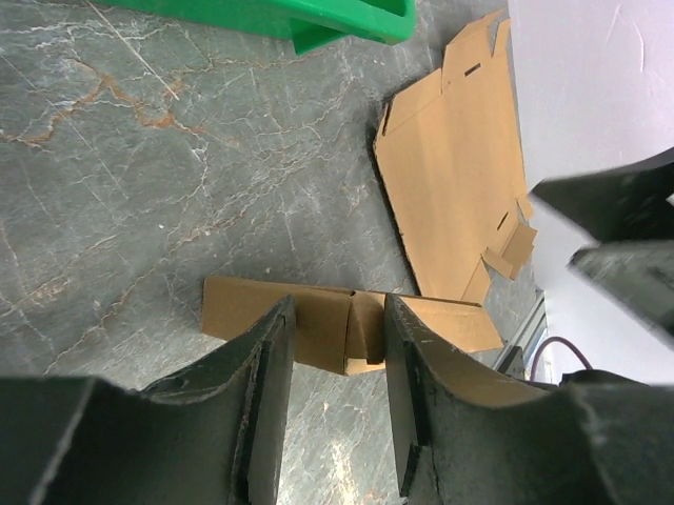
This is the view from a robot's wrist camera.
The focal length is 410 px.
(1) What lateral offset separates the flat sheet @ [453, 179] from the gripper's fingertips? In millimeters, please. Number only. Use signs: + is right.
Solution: +116
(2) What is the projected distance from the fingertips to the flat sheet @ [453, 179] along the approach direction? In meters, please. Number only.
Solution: 0.25
